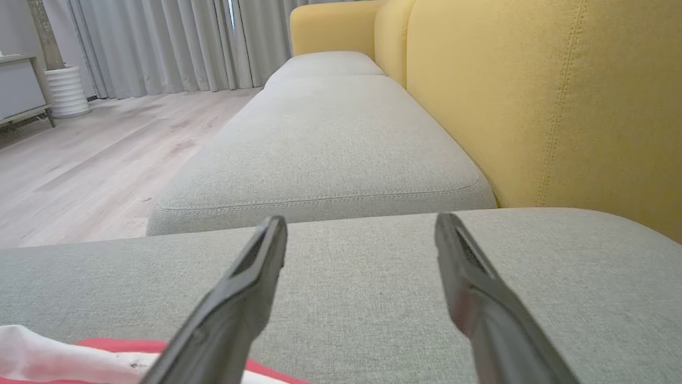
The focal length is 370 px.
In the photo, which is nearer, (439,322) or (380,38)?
(439,322)

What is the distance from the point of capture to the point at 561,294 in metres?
0.27

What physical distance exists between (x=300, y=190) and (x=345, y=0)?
10.256ft

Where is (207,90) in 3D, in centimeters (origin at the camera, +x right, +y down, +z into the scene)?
(-124.8, -94.7, 349.6)

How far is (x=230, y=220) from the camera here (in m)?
0.55

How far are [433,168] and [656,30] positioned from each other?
323 mm

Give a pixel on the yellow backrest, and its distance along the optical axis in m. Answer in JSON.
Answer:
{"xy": [586, 63], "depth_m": 0.430}

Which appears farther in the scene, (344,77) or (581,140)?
(344,77)

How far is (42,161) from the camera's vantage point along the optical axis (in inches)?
75.19

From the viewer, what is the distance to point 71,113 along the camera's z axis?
2.84 m

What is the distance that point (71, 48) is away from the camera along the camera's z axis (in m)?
3.20

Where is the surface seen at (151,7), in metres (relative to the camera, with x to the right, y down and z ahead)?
(-1.632, -1.593, 3.214)

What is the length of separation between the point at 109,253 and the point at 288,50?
3.29 meters

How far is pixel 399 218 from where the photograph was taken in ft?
1.33

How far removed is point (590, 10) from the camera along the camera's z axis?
41.6cm

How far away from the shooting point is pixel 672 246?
1.123 feet

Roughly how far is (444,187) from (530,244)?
0.766ft
